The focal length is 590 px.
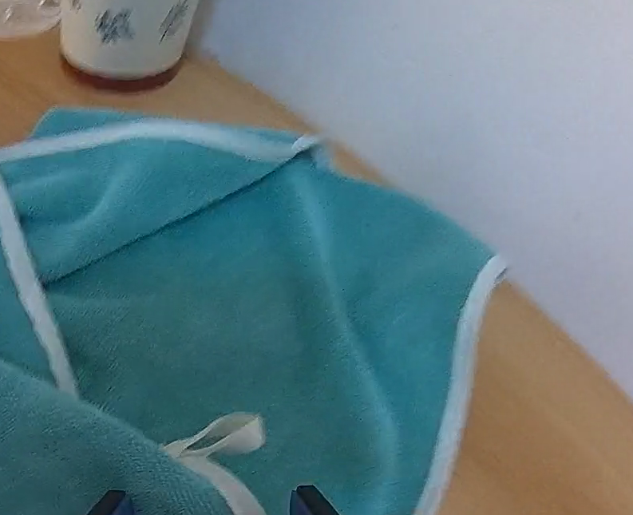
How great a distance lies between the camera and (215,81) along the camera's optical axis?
306 millimetres

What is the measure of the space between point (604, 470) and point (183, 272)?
0.208 m

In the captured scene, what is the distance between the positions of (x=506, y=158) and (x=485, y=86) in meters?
0.035

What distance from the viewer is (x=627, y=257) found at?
9.80 inches

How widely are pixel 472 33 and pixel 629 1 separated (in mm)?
71

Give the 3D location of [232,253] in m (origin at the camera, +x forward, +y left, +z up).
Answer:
(0.222, 0.031, 0.002)

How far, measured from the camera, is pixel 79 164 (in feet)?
0.739

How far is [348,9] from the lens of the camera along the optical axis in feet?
0.858

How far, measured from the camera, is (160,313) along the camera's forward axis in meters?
0.198

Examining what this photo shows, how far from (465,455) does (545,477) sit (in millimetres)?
43

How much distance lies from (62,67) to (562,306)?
11.05 inches

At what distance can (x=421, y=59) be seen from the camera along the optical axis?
257 mm

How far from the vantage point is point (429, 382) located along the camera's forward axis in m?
0.212

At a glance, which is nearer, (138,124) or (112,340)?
(112,340)

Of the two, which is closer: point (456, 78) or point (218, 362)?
point (218, 362)

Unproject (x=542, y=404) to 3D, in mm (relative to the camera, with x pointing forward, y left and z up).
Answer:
(248, -104, -61)

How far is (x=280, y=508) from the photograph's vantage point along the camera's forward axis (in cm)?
17.1

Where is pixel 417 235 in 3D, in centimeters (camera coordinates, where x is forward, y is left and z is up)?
(25.2, -4.3, 1.0)

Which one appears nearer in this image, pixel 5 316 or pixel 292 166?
pixel 5 316

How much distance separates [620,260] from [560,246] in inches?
1.20

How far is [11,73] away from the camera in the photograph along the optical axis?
26.5 centimetres
